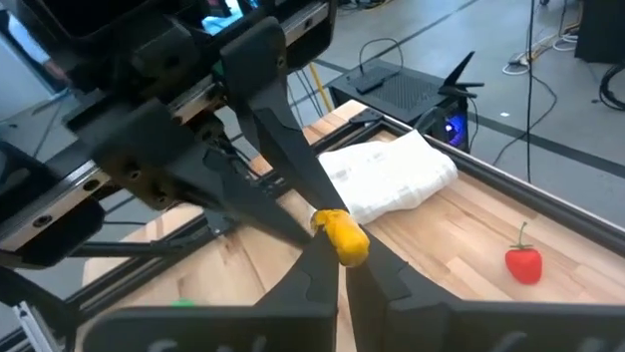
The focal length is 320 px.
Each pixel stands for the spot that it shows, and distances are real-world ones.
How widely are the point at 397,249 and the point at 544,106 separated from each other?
187.7 centimetres

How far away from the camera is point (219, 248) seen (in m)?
0.618

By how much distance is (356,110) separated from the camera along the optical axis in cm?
81.9

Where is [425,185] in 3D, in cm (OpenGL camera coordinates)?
(17.4, -1.5, -49.8)

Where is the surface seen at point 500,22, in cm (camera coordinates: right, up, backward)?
(162.0, 131.9, -275.8)

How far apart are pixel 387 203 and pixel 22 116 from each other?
555.0 cm

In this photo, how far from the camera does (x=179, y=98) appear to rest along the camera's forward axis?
0.137m

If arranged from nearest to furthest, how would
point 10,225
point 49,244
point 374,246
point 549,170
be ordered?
point 374,246 → point 10,225 → point 49,244 → point 549,170

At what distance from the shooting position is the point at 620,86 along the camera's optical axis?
171.3 cm

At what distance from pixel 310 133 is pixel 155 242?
1.396 ft

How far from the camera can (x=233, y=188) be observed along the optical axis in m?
0.117

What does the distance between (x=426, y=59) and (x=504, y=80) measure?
0.757 m

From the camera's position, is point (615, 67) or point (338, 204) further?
point (615, 67)

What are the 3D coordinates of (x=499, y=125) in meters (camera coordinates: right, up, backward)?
(1.079, 0.293, -1.848)

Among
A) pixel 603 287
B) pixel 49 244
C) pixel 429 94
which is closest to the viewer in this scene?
pixel 49 244

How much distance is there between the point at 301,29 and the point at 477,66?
8.671ft

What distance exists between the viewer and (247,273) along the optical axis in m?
0.550

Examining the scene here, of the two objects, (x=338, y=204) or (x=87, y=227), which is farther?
(x=87, y=227)

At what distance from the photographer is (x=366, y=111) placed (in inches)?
30.22

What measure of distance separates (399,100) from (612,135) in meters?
1.225

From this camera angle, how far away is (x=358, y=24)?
3936 millimetres

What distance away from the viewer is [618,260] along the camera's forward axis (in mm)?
380

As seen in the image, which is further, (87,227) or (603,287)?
(603,287)
